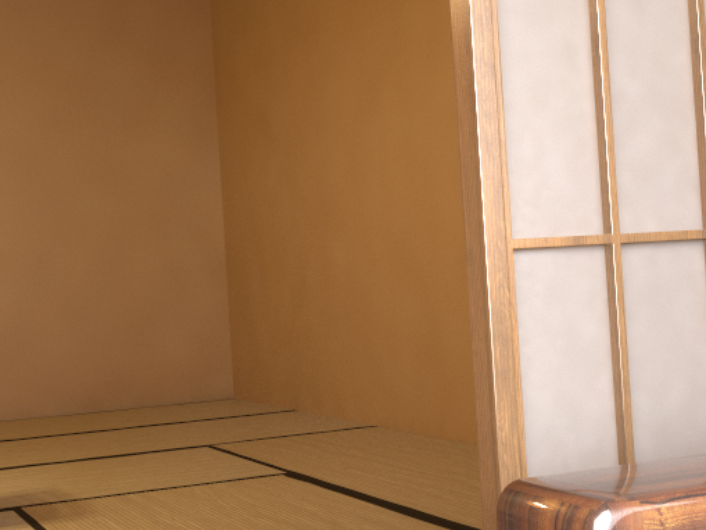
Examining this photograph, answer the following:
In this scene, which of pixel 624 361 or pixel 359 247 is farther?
pixel 359 247

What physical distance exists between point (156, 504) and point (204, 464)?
2.73 feet

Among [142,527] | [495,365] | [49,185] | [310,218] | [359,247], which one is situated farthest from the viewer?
[49,185]

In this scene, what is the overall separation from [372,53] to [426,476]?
2118mm

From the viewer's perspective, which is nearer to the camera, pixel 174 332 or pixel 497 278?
pixel 497 278

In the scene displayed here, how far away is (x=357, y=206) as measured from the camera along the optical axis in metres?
5.68

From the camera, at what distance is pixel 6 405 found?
680 centimetres

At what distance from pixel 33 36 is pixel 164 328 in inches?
72.4

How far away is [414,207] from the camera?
17.0 feet

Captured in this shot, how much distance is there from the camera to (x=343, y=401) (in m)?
5.94

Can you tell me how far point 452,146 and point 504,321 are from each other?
367 cm

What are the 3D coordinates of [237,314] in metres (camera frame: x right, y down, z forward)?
(-0.68, 0.29, 7.24)

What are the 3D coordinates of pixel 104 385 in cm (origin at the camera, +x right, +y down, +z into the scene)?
(-143, 69, 704)

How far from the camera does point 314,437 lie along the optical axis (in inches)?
210

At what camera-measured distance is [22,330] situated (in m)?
6.85

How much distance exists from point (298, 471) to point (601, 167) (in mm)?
3236

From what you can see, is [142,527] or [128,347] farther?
[128,347]

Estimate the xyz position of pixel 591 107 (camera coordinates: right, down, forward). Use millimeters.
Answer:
(502, -332, 2623)

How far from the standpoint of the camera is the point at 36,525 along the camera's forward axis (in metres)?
3.63

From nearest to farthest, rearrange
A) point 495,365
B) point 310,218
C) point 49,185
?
point 495,365 < point 310,218 < point 49,185

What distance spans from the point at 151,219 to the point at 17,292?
0.89 meters

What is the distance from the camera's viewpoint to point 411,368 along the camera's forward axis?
17.3 ft

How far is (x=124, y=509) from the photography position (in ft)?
12.5
